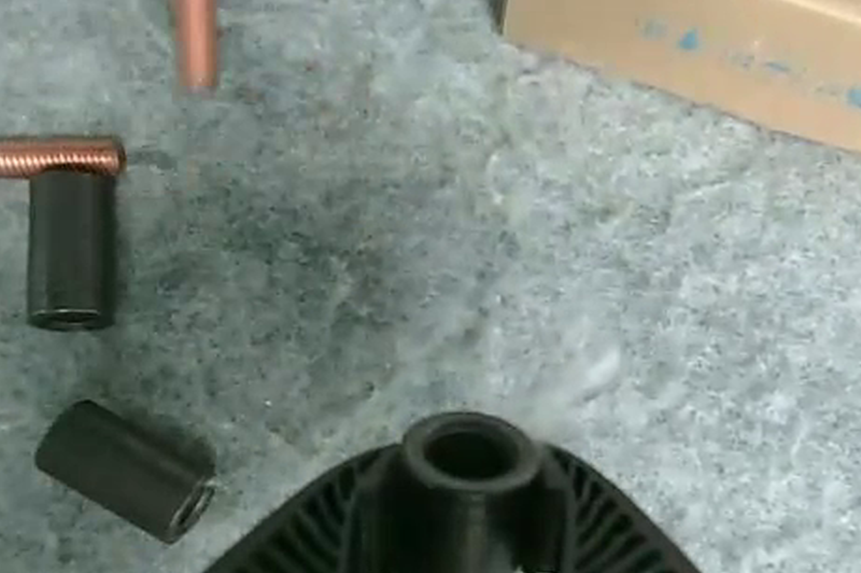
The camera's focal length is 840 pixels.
[request] Is it false that the loose sleeve located at x=73, y=251 sits right of the photo's centre?
[reply] Yes
[request] Suppose the planner flips the frame vertically. Which side, right or left, holds the spare sleeve located at x=126, y=467?
[reply] Left
